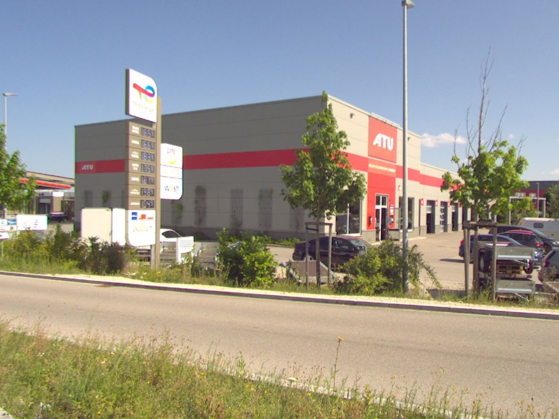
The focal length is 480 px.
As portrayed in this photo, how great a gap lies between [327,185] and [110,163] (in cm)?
3119

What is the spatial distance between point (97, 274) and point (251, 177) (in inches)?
664

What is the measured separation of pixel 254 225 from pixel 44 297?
2111cm

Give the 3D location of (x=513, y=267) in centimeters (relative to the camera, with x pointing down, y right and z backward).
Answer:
(170, 712, -1397)

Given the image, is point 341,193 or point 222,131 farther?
point 222,131

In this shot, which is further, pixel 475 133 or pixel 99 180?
pixel 99 180

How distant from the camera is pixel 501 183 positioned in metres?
10.7

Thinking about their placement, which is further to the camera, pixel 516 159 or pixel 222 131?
pixel 222 131

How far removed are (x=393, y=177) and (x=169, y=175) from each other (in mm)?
24713

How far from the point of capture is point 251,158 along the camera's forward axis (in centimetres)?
3176

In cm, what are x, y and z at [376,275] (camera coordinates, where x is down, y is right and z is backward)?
(154, 231, -1117)

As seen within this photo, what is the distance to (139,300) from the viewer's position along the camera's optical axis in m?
10.1

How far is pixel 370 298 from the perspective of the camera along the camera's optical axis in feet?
30.5

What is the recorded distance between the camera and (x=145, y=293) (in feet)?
37.1

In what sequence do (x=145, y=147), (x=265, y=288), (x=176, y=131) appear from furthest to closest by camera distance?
(x=176, y=131) → (x=145, y=147) → (x=265, y=288)

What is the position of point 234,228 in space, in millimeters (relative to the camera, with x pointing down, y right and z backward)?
(1244, -3007, -32436)

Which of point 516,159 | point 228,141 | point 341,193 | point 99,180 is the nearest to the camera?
point 516,159

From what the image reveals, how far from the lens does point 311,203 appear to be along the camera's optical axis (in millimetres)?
13723

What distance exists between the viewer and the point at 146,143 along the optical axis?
622 inches

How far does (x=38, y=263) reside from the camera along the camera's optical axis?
16.6 m

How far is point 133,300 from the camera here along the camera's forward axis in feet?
32.8

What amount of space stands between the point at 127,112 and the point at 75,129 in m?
30.8

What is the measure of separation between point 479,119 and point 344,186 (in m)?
4.02
